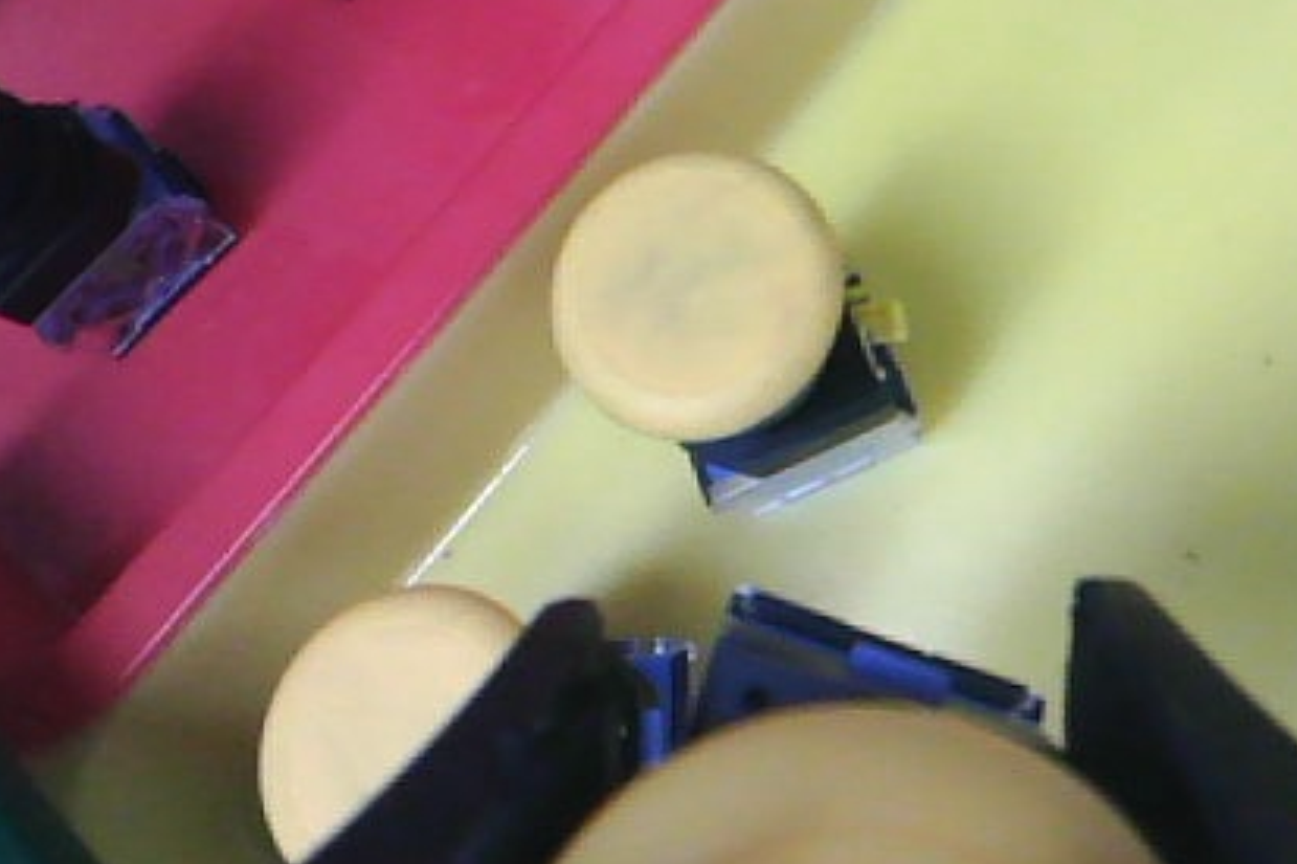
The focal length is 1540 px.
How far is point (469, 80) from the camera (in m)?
0.297
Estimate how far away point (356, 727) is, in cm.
18.8
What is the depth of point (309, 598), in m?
0.259
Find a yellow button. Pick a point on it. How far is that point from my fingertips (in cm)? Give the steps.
Where the fingertips would meet: pixel (866, 712), depth: about 11.7 cm
Yellow button: pixel (698, 268), depth: about 19.5 cm
Ahead = object depth - fingertip depth = 19.5 - 11.7 = 7.8 cm
Right of the fingertips: about -1.9 cm
Down from the fingertips: about -3.4 cm
Total distance = sqrt(ahead^2 + right^2 + down^2) = sqrt(7.8^2 + (-1.9)^2 + (-3.4)^2) = 8.7 cm
